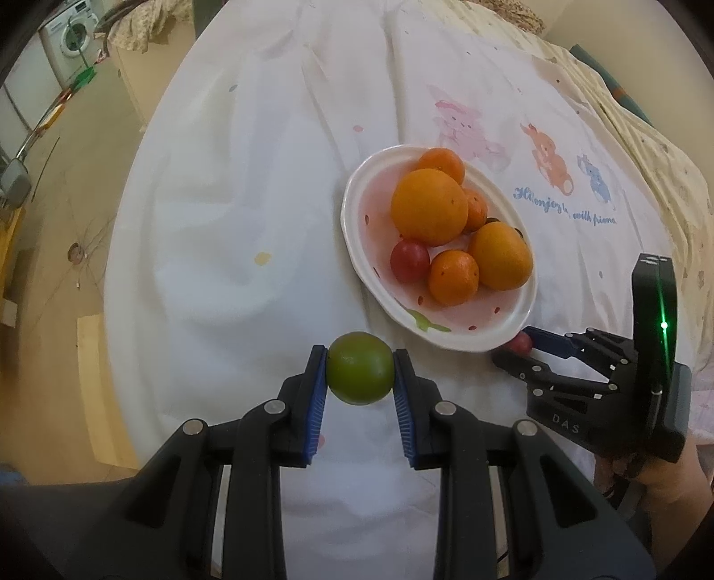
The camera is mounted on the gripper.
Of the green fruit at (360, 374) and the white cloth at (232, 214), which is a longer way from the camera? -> The white cloth, I'd say.
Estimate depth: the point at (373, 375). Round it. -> Its depth is about 10 centimetres.
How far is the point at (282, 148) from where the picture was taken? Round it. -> It's roughly 21 centimetres from the lens.
